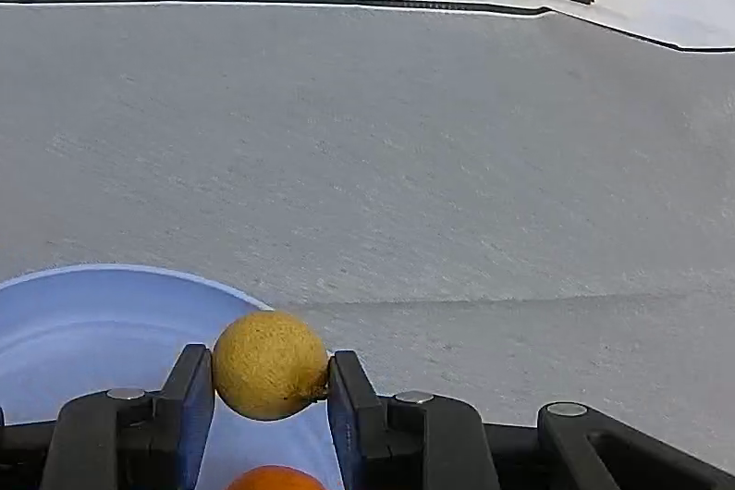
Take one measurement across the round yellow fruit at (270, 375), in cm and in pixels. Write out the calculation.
Real size ≈ 2.3 cm
Opposite edges: (270, 311), (270, 421)
Apparent size = 421 - 311 = 110 px
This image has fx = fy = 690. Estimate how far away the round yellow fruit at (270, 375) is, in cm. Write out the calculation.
Depth = focal length × real size / apparent size = 690 × 2.3 / 110 = 14.4 cm
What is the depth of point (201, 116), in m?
0.344
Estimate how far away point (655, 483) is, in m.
0.071
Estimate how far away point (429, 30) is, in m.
0.397
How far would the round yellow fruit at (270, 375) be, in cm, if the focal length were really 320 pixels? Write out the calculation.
Depth = focal length × real size / apparent size = 320 × 2.3 / 110 = 6.7 cm
